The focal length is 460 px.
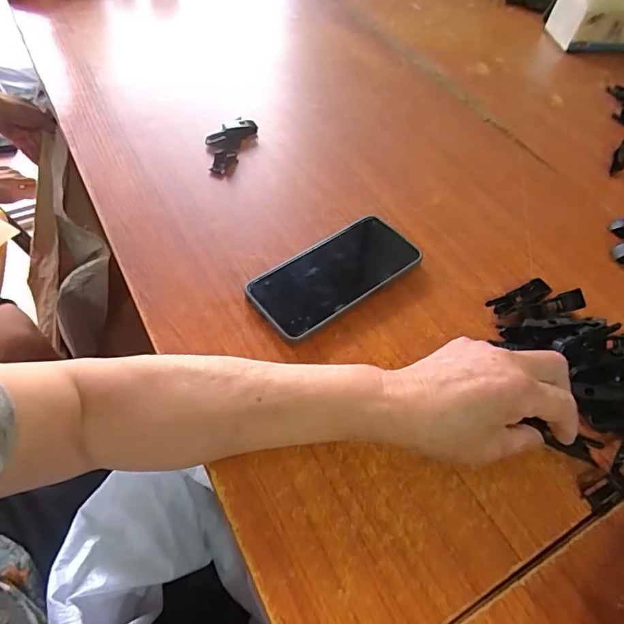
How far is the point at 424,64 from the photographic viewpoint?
0.705 metres

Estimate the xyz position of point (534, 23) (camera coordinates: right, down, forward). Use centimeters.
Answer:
(40.7, -52.8, 83.8)

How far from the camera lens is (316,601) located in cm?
28.2

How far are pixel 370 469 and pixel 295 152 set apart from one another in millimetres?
390

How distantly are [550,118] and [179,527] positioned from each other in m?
0.696

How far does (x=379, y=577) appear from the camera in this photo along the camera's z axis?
0.291 metres

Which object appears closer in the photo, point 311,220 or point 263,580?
point 263,580

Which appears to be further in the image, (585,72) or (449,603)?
(585,72)

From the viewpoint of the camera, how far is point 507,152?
0.583 metres

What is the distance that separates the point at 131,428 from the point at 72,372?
0.055 meters

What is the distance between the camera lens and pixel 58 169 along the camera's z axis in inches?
29.13

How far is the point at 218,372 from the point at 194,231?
201mm

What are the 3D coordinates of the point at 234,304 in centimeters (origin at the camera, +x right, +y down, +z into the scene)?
(-6.9, -0.7, 41.0)

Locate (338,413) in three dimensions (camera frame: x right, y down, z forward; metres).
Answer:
(0.017, 0.067, 0.301)

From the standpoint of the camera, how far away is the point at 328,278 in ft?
1.393

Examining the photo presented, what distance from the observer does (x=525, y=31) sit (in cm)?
81.5

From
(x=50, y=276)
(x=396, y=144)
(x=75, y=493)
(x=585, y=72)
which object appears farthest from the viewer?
(x=50, y=276)

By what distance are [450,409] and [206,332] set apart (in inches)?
8.24

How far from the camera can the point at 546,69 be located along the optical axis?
2.430 ft

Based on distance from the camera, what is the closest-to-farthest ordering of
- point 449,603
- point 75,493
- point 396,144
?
point 449,603 < point 75,493 < point 396,144

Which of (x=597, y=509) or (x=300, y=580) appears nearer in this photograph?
(x=300, y=580)

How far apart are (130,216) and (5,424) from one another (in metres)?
0.277

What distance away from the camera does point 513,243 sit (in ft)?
1.586
